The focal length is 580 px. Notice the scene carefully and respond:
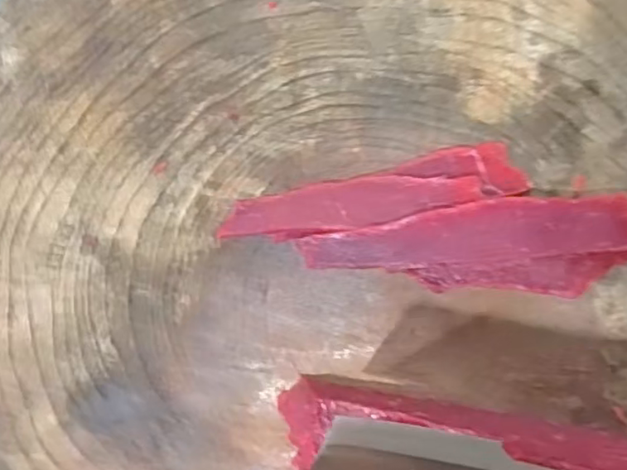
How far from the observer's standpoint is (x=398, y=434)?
0.721 ft

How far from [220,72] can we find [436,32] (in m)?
0.097

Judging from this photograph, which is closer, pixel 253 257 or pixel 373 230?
pixel 373 230

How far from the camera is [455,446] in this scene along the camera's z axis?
0.216m

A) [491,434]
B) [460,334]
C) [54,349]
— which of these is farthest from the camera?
[54,349]

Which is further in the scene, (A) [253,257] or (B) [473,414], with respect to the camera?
(A) [253,257]

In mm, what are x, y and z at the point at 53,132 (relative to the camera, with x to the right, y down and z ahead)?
(-122, -48, 284)

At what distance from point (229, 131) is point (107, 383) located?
0.438 feet

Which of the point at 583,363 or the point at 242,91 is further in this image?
the point at 242,91

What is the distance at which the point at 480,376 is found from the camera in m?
0.248

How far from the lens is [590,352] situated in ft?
0.779

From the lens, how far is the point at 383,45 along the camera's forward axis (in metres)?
0.250

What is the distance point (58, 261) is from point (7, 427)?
0.085 meters

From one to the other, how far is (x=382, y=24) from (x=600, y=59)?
0.092 m

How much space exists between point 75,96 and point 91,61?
0.018m

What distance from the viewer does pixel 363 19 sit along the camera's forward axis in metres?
0.252

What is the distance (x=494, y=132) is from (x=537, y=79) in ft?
0.091

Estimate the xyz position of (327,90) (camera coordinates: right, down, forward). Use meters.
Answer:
(0.006, -0.064, 0.257)

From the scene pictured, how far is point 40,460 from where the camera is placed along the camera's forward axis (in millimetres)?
292

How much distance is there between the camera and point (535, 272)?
23.8 centimetres

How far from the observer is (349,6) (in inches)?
9.95

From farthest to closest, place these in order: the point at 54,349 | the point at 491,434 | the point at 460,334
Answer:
the point at 54,349
the point at 460,334
the point at 491,434

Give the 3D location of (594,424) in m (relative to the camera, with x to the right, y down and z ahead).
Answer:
(0.118, 0.080, 0.237)
